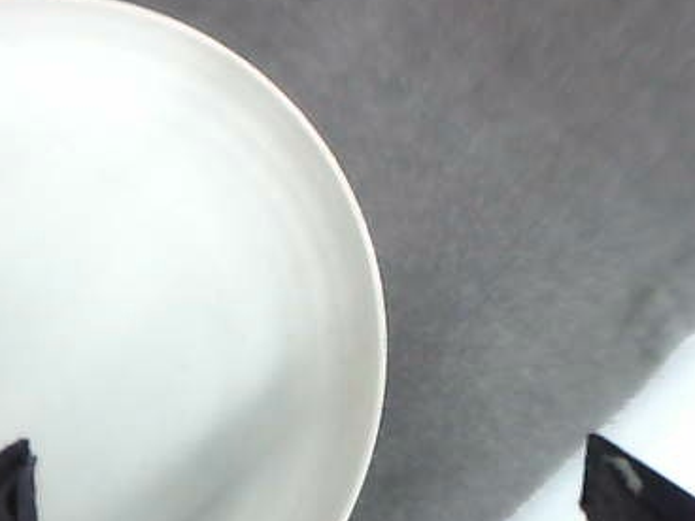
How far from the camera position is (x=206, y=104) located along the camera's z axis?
25.5 cm

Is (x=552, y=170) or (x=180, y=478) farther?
(x=552, y=170)

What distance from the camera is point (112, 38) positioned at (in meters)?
0.26

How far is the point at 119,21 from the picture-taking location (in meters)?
0.25

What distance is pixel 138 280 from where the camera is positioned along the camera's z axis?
254mm

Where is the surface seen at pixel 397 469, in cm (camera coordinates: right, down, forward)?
(1.4, 6.1, 25.1)

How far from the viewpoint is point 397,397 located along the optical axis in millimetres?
254

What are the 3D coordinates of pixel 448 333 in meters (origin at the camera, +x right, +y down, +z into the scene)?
(0.030, 0.022, 0.258)

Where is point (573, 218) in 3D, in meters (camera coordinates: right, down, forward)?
(0.069, -0.013, 0.265)

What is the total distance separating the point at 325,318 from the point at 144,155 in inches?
2.96

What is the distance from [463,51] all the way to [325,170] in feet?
0.22

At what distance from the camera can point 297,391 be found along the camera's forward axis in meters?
0.25

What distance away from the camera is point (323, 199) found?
0.804 ft

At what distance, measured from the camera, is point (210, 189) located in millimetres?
258

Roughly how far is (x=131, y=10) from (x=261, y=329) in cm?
10.2

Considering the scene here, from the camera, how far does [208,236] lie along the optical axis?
256 millimetres

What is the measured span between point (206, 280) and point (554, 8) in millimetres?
139

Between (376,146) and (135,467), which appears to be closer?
(135,467)

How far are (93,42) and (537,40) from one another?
0.14 metres

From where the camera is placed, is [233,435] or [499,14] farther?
[499,14]

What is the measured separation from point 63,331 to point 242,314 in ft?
0.17
